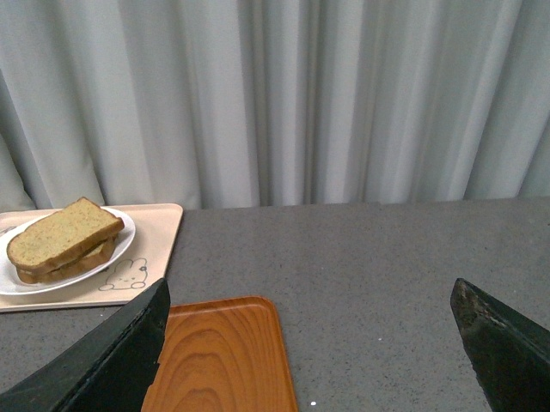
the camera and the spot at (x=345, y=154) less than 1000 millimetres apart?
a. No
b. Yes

b

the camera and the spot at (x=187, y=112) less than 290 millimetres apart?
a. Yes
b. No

b

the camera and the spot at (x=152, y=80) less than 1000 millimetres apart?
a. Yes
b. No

a

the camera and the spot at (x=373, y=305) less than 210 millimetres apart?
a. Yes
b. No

b

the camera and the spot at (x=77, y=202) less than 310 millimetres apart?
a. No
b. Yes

a

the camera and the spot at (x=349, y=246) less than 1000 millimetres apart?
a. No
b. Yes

b

